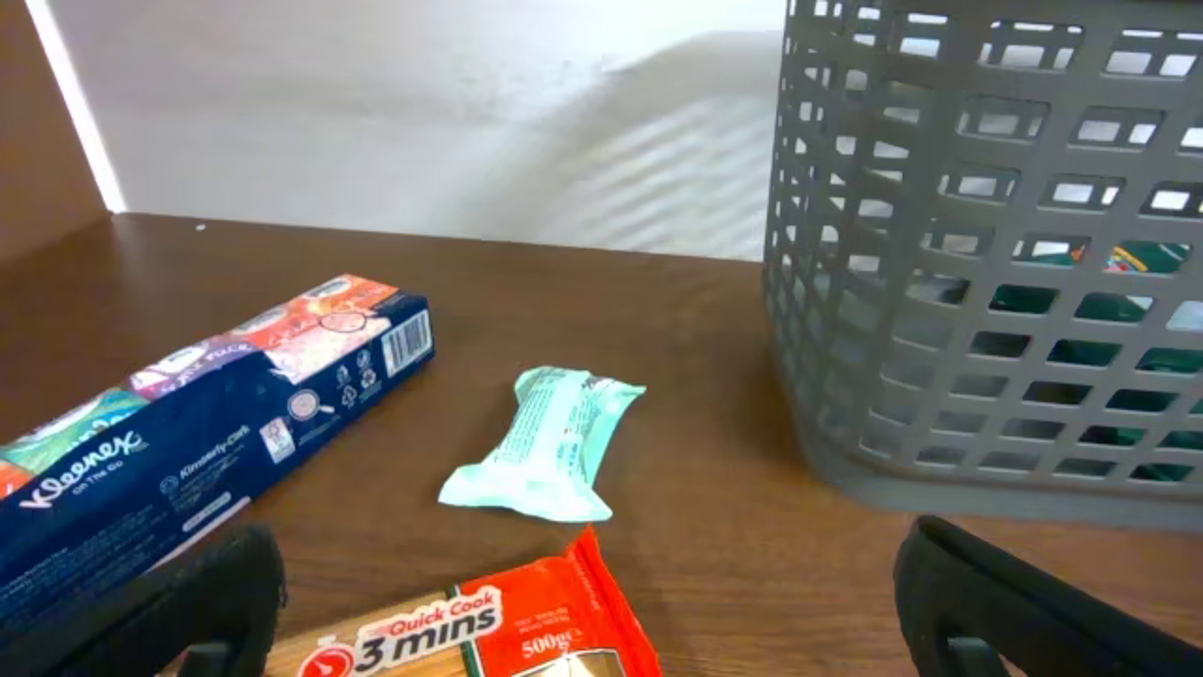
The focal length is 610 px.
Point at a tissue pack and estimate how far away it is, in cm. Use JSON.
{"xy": [207, 442], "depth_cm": 28.8}
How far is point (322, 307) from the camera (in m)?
0.381
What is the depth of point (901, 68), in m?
0.216
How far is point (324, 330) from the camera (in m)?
0.360
